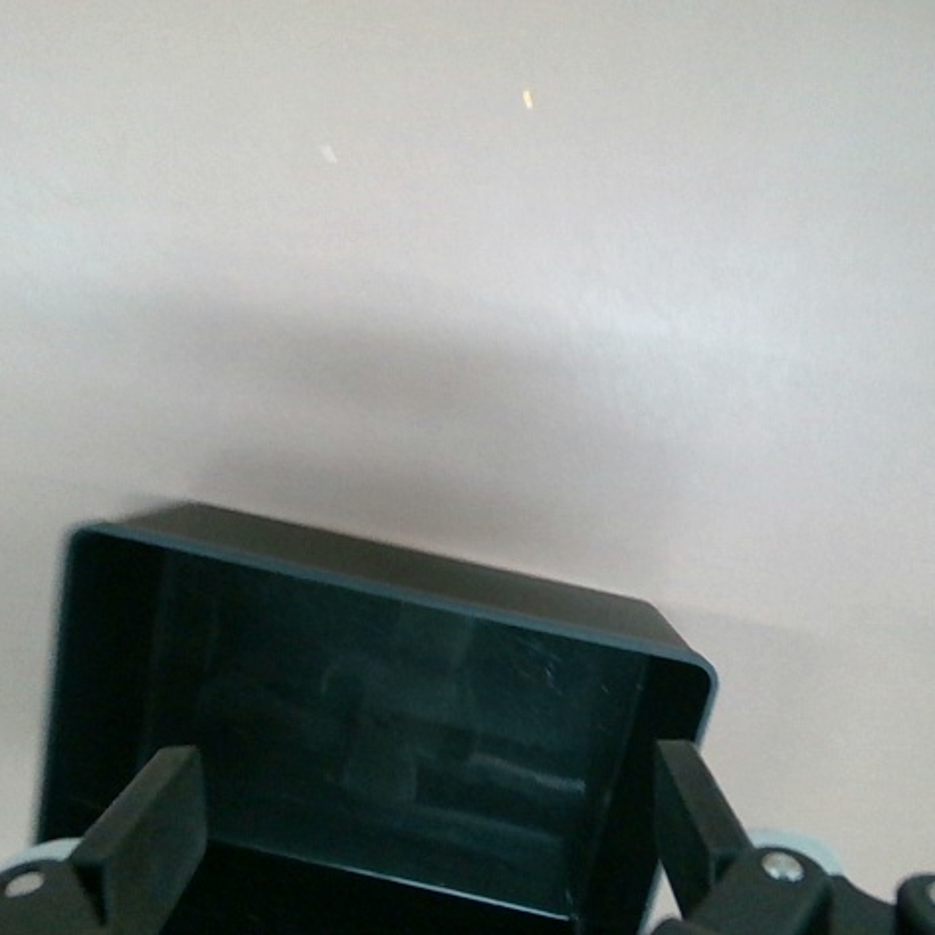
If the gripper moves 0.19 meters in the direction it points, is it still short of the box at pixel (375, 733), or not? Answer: yes
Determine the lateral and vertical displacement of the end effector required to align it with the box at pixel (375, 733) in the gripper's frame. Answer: left by 5 centimeters / down by 13 centimeters
